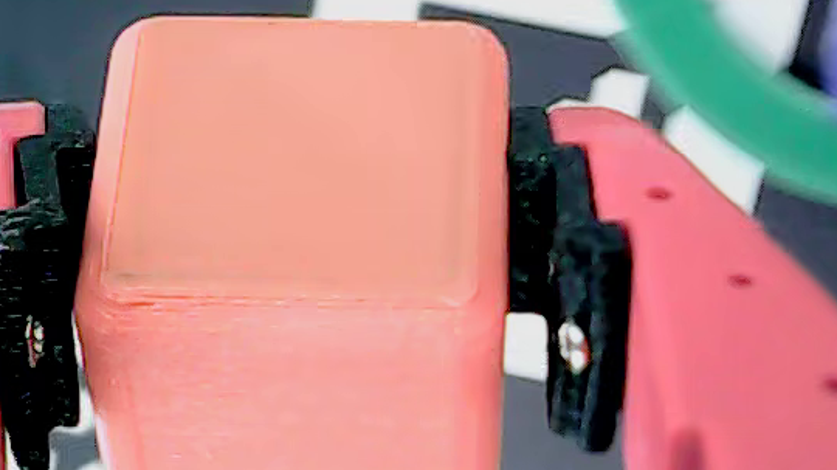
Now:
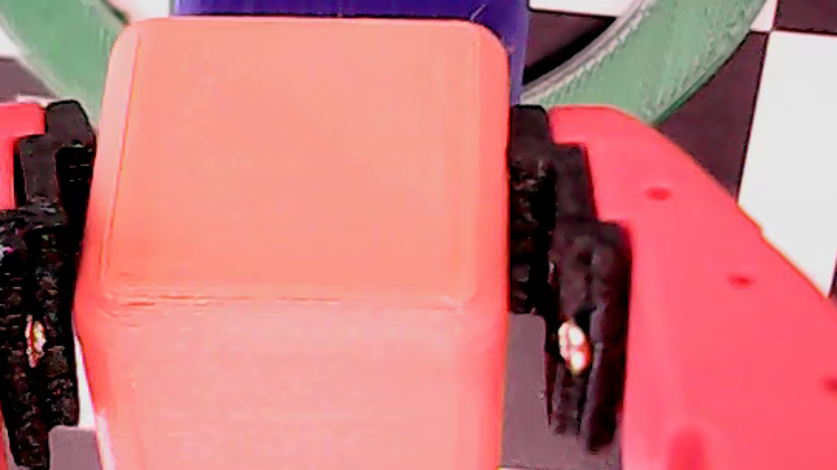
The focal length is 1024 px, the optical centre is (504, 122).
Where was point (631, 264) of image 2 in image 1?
on the gripper
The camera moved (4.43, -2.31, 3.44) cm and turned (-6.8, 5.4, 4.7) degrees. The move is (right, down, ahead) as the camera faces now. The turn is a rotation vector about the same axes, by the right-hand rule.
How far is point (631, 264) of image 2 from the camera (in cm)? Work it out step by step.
Match in image 1: it moves with the camera, so can't triangulate
Estimated depth ≈ 10.0 cm
